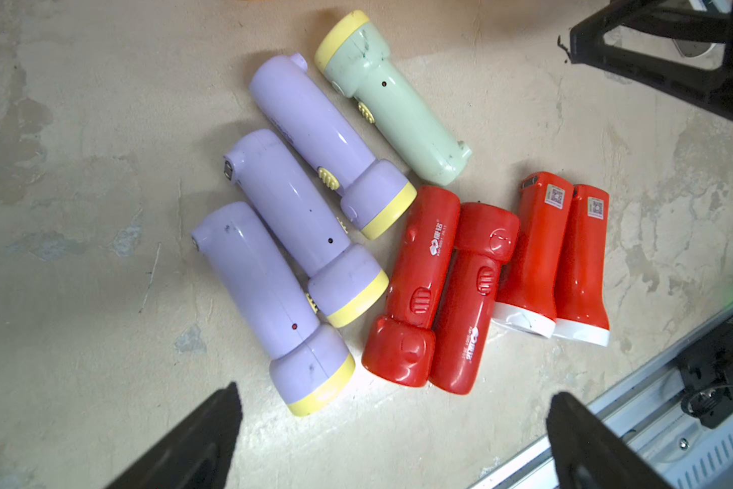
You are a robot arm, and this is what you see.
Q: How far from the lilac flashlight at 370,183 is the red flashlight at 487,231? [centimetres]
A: The distance is about 8.5 cm.
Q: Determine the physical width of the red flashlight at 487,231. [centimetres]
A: Around 3.2 cm, I'd say.
